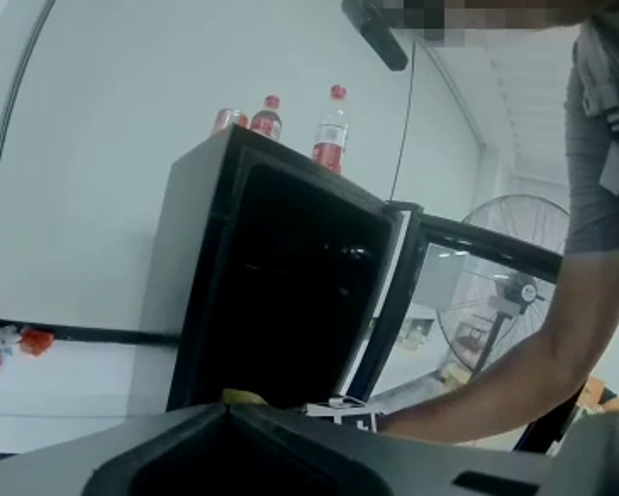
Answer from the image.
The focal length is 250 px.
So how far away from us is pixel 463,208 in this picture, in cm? 249.2cm
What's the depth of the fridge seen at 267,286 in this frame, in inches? 17.1in
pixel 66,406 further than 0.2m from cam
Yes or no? yes
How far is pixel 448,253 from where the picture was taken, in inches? 17.3in
